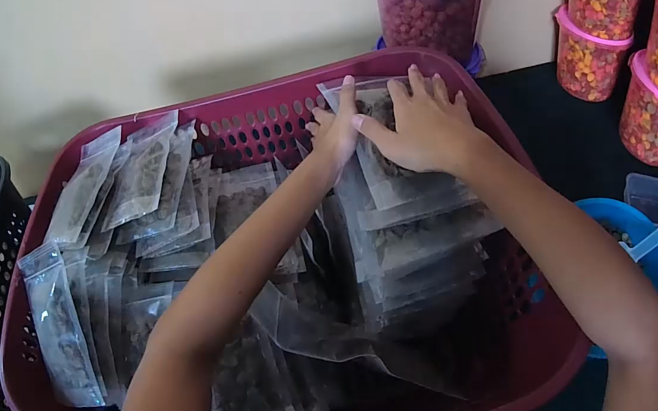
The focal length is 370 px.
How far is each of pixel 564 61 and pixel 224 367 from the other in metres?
0.899

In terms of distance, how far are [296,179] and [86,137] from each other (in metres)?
0.335

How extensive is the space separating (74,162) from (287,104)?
315mm

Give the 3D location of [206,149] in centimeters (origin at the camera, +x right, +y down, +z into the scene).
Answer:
(-17.7, -7.8, 50.0)

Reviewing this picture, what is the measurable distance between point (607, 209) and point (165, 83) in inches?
35.77

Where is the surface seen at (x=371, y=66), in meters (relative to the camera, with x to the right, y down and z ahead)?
(0.054, -0.173, 0.431)

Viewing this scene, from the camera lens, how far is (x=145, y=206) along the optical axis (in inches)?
13.77

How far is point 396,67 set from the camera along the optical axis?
426 millimetres

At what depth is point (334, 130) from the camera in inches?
13.49

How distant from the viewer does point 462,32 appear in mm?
519

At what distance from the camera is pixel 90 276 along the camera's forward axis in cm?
34.3

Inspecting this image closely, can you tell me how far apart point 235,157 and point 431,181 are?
1.019 ft

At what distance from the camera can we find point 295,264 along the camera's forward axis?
0.431 metres

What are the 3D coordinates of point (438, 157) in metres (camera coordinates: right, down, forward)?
(0.080, -0.033, 0.256)

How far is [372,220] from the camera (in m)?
0.313

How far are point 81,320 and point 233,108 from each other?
32.6 cm

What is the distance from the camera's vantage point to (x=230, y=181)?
504 millimetres

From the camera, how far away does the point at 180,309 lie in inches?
9.03
